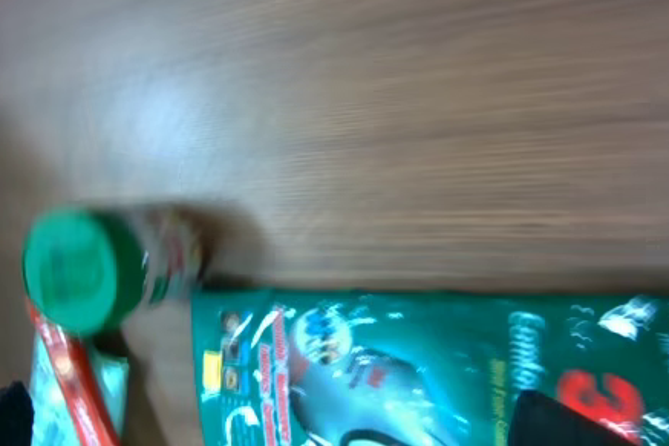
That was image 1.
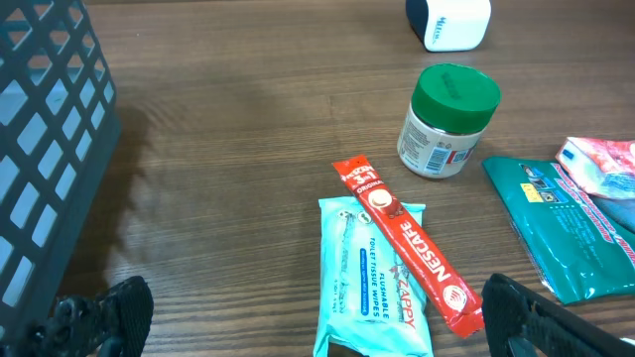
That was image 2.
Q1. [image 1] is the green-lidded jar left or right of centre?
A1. Left.

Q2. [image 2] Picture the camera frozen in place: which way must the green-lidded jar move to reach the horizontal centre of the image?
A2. Left.

